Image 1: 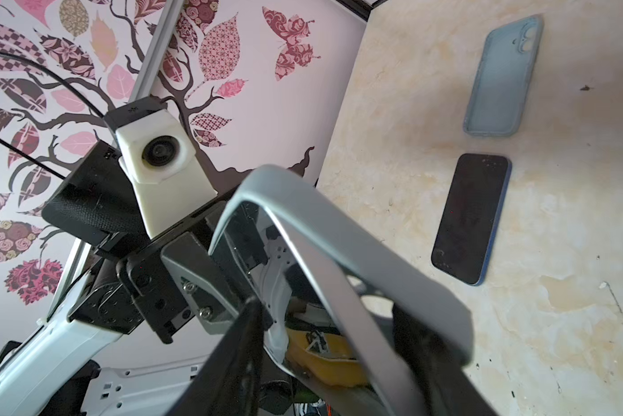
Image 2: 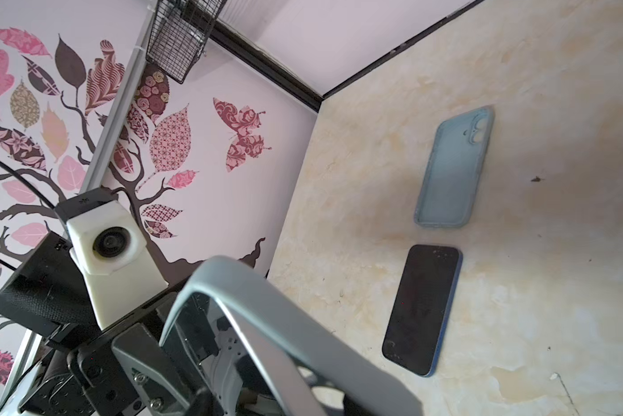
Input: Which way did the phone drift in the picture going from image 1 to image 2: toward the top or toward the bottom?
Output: toward the bottom
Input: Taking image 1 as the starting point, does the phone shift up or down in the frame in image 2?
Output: down
